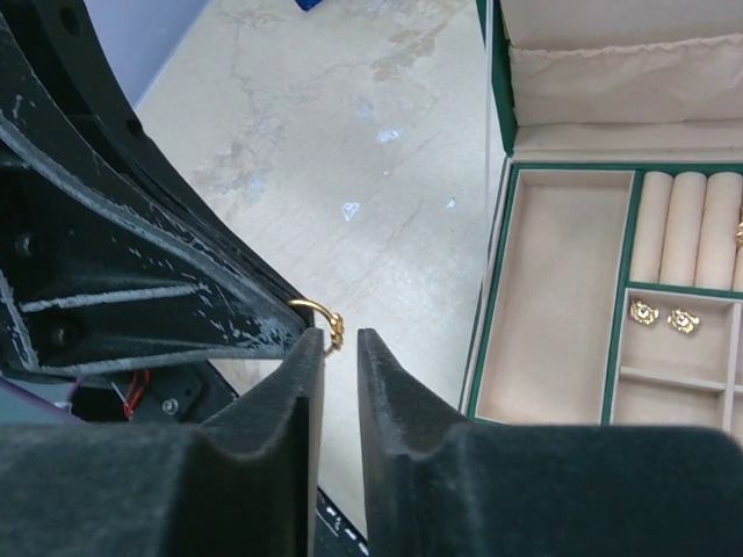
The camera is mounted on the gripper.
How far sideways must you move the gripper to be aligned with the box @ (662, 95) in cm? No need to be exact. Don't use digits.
Sixteen centimetres right.
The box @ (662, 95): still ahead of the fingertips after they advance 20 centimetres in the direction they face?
No.
